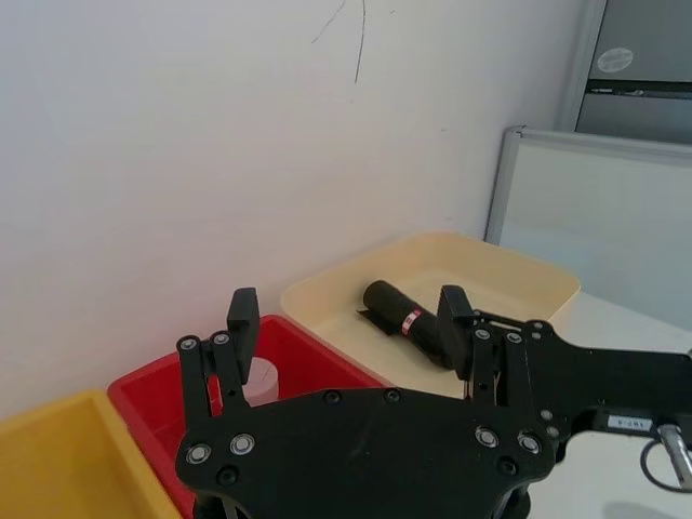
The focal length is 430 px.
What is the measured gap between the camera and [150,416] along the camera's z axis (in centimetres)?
40.9

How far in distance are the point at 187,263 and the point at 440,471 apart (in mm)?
398

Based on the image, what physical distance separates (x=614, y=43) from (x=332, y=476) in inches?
43.97

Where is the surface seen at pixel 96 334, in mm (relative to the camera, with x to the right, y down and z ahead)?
(-234, 69, 399)

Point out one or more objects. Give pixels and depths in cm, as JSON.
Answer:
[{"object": "shallow cream tray", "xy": [324, 298], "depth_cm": 60.0}, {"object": "garbage bag", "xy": [404, 316], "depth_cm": 58.4}]

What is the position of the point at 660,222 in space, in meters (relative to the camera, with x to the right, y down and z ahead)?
(0.531, -0.066, 0.709)

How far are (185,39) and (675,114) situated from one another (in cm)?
95.4

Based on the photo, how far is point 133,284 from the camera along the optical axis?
0.41m

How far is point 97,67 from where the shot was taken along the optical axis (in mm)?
340

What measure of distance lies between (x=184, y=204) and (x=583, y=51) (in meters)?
0.96

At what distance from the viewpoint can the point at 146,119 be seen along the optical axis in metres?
0.38

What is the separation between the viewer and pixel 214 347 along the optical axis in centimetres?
15.5

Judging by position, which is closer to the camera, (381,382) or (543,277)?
(381,382)

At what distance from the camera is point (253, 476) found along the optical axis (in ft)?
0.34

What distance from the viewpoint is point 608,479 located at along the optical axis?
0.40 m

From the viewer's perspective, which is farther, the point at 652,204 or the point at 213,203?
the point at 652,204

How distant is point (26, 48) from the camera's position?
306 mm

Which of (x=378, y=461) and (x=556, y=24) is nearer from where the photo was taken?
(x=378, y=461)
